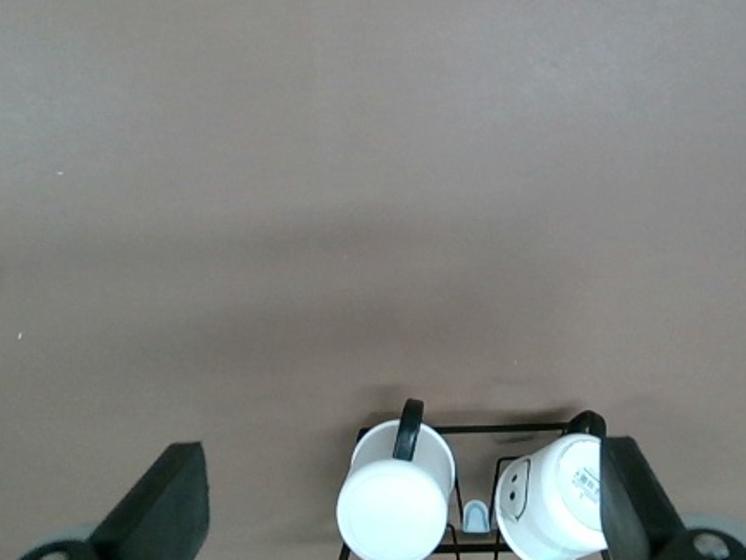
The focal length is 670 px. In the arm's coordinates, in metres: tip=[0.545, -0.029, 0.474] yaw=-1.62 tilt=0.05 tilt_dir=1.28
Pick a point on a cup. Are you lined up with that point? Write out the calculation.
Cup: at (393, 502)
Where the gripper would land: (455, 218)
Offset right in the image ≈ -0.047 m
Offset up in the image ≈ -0.209 m
Image right, in the arm's axes = (cos(yaw), sin(yaw)) = (cos(-1.62), sin(-1.62)) = (-0.049, -0.999)
Image up, in the arm's axes = (-sin(yaw), cos(yaw)) = (0.999, -0.049)
Move = offset right * image right + offset up * image up = -0.047 * (-0.049, -0.999) + (-0.209) * (0.999, -0.049) = (-0.206, 0.057) m
Target = tip + move = (0.545, -0.029) + (-0.206, 0.057) = (0.339, 0.028) m
Length of the move = sqrt((-0.206)^2 + 0.057^2) = 0.214 m
Lined up (within 0.02 m)? 0.214 >= 0.02, so no
